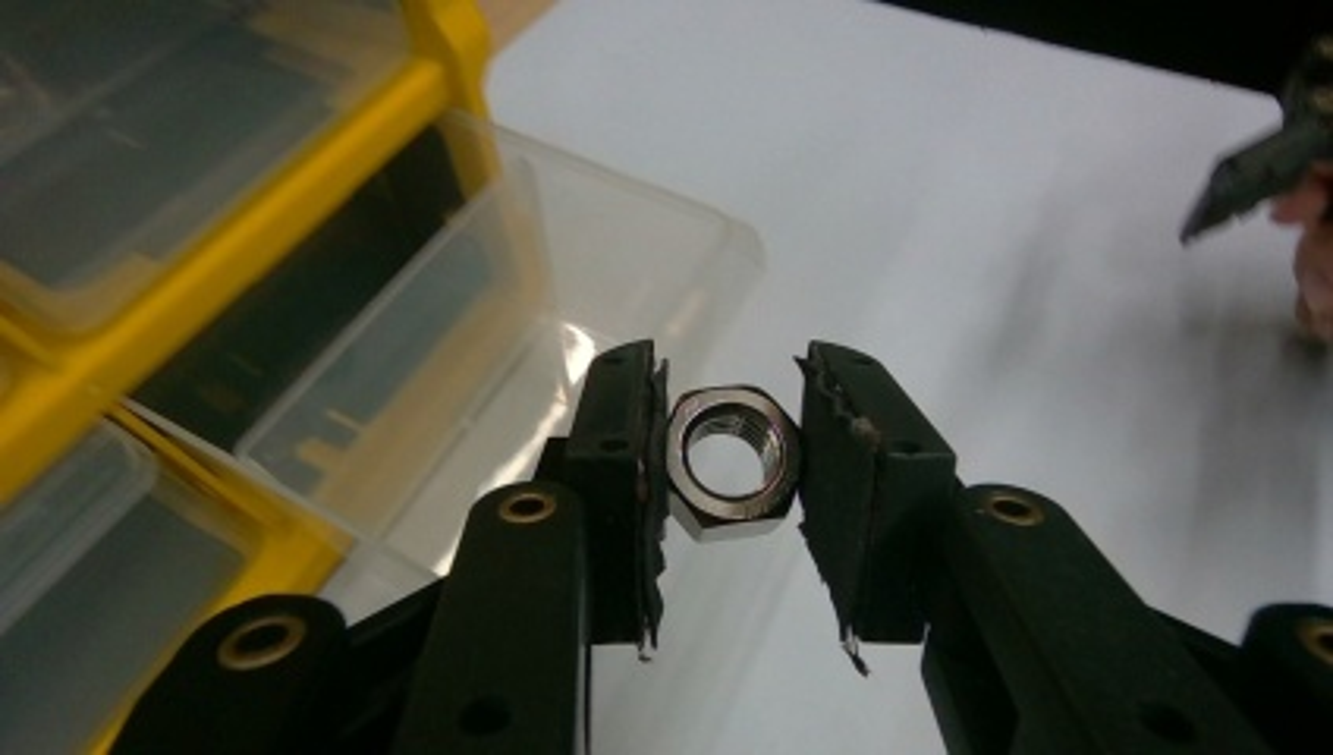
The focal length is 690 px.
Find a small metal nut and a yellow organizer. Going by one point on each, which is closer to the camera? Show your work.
Small metal nut: at (734, 410), depth: about 8.9 cm
Yellow organizer: at (80, 350), depth: about 14.0 cm
Depths: 8.9 < 14.0
Closer: small metal nut
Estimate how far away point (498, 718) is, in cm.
5.0
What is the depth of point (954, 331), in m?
0.288
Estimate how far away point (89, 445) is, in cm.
14.5
